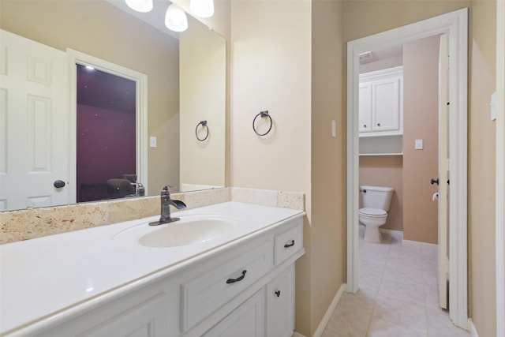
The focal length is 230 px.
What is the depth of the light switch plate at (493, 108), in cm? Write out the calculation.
Edges: (493, 92), (493, 120)
Physical span: about 12.4 cm
Span in the image = 120 - 92 = 28 px
Distance from the camera = focal length * physical span / span in the image = 230 * 12.4 / 28 = 101.9 cm
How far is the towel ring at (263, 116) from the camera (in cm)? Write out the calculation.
Edges: (262, 110), (262, 136)
Physical span: about 15.8 cm
Span in the image = 136 - 110 = 26 px
Distance from the camera = focal length * physical span / span in the image = 230 * 15.8 / 26 = 139.8 cm
